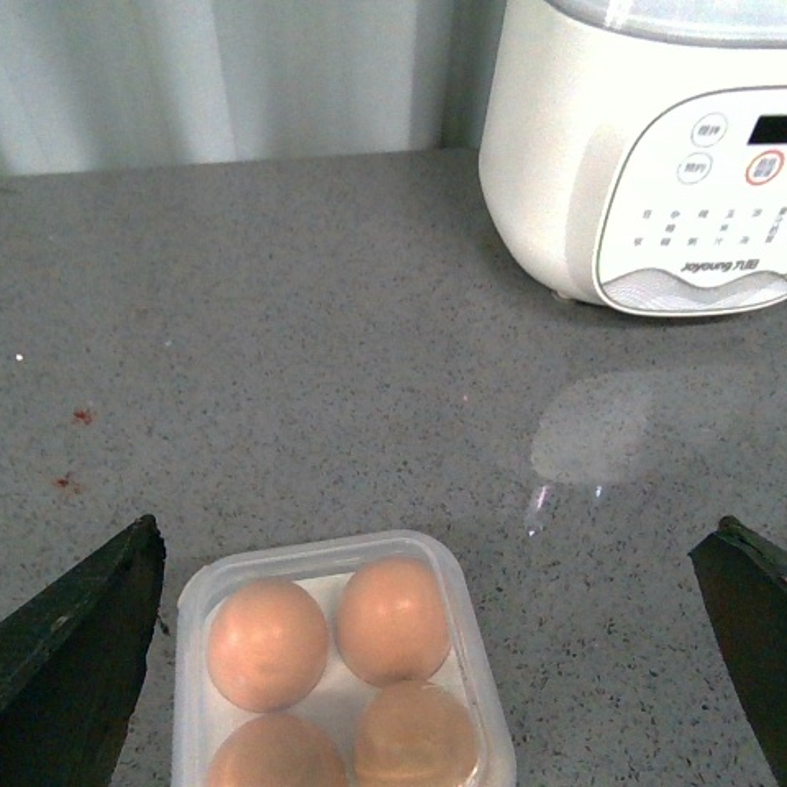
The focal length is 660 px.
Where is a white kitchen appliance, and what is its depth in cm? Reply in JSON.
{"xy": [687, 154], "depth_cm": 31.6}
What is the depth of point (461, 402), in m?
0.361
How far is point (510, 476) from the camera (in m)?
0.325
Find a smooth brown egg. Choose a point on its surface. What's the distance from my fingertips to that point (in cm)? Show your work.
Where the fingertips would meet: pixel (428, 541), depth ≈ 10.2 cm
Smooth brown egg: pixel (268, 638), depth ≈ 20.4 cm
Ahead = object depth − fingertip depth = 20.4 − 10.2 = 10.2 cm
Right of the fingertips ≈ -4.1 cm
Down from the fingertips ≈ 5.2 cm
Total distance = √(ahead² + right² + down²) = √(10.2² + (-4.1)² + 5.2²) = 12.2 cm
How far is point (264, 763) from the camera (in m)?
0.181
